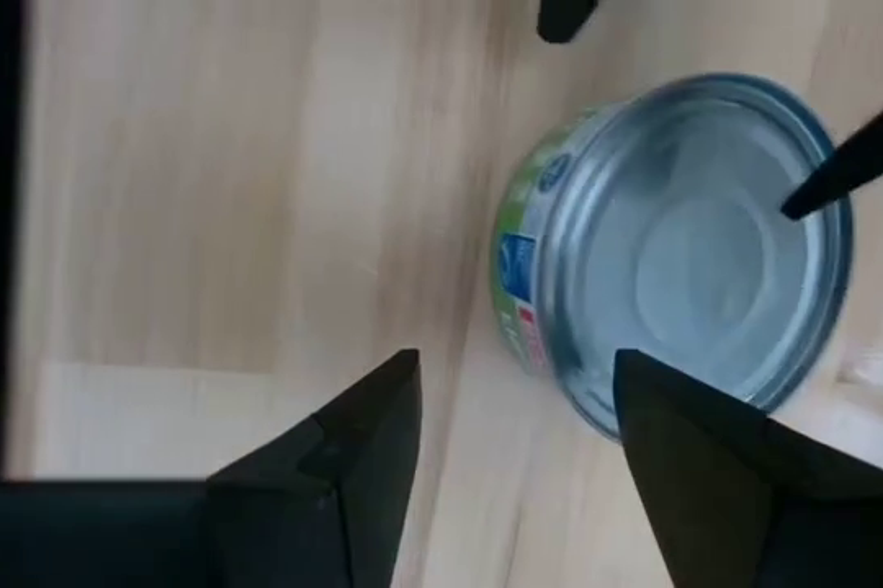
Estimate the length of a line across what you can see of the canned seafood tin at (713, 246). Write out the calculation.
True size: about 8.7 cm
Edge pixels: (493, 285), (851, 223)
Apparent size = sqrt((851 - 493)^2 + (285 - 223)^2) = 363 px
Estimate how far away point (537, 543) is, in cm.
15.8
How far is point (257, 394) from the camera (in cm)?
12.5
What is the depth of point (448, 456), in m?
0.143
